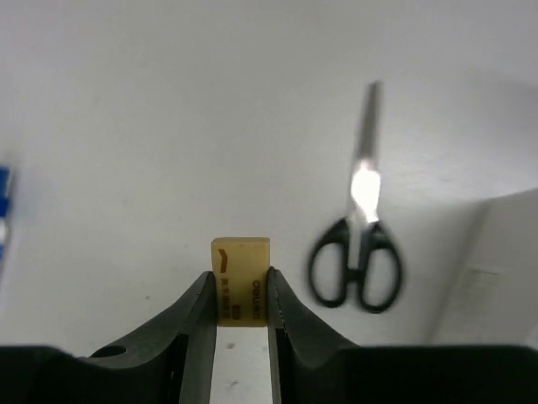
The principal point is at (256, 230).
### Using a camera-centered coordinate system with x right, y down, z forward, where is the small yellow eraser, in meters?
(-0.006, 0.010, 0.133)

